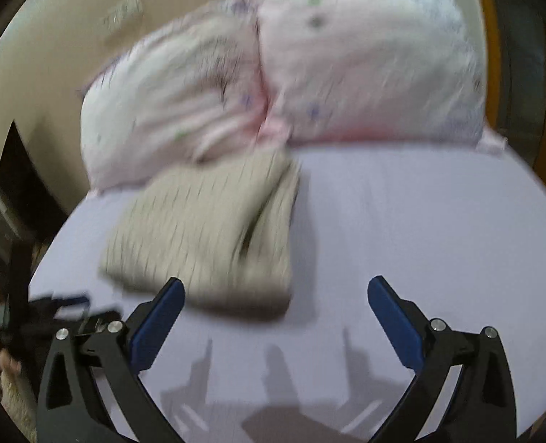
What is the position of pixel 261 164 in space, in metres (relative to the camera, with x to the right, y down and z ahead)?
(-0.010, -0.049, 0.184)

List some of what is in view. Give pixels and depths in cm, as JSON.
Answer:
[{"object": "folded sweater", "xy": [206, 235], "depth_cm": 14.1}]

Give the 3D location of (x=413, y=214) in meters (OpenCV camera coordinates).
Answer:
(0.120, -0.006, 0.162)

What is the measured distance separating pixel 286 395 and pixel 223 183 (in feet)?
0.514

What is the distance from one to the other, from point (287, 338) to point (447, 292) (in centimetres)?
10.9

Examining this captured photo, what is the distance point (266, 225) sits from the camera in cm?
15.3

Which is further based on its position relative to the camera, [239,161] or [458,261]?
[239,161]

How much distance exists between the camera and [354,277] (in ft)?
0.451

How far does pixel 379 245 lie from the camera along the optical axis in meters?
0.150

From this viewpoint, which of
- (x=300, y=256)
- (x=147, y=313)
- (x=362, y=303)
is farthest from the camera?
(x=300, y=256)

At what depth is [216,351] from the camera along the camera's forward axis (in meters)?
0.121

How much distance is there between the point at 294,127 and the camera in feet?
1.035

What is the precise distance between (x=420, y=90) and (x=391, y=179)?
0.167 meters

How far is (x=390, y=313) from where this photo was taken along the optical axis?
0.080 meters

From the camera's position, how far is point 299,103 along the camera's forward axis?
11.50 inches

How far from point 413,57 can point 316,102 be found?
0.162m

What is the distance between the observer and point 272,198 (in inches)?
6.68

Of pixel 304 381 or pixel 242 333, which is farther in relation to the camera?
pixel 242 333
